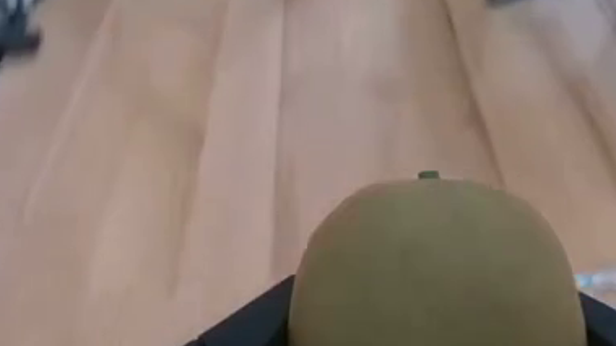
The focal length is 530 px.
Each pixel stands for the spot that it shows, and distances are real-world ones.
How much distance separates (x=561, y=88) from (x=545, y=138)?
59mm

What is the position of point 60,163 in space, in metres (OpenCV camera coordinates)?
(-0.146, -0.005, 0.339)

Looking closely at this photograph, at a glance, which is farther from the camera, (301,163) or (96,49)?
(96,49)

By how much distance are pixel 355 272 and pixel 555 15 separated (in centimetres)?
43.5

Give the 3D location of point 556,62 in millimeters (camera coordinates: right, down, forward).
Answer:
(191, -85, 388)

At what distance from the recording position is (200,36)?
0.424 meters

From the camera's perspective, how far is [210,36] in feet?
1.389

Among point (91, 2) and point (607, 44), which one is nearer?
point (607, 44)

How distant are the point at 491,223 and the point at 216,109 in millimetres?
305

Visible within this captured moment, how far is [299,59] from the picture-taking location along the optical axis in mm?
401

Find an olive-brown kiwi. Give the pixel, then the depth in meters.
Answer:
[438,335], 0.070 meters

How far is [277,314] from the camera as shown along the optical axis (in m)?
0.085

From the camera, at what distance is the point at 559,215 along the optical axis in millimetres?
290

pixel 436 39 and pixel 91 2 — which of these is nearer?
pixel 436 39

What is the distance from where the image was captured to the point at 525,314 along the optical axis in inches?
2.75

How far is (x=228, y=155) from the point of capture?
1.104 ft

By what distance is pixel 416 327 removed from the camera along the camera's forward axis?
2.80 inches

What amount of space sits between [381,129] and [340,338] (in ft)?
0.920
